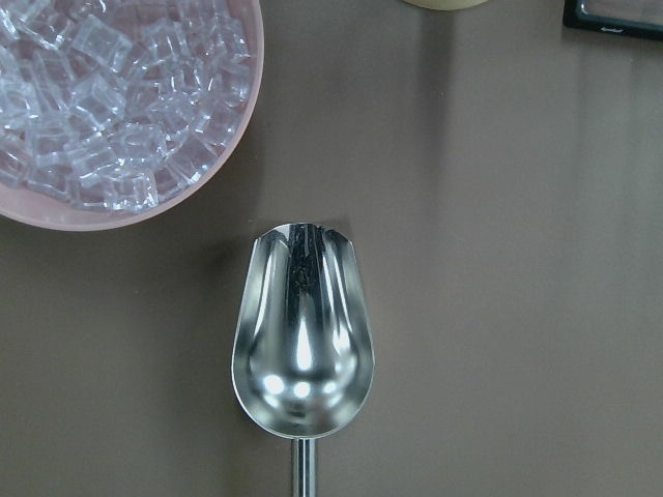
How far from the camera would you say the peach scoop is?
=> can't see any peach scoop
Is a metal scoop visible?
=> yep
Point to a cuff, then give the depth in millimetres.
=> no cuff in this image
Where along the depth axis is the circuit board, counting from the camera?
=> circuit board not found
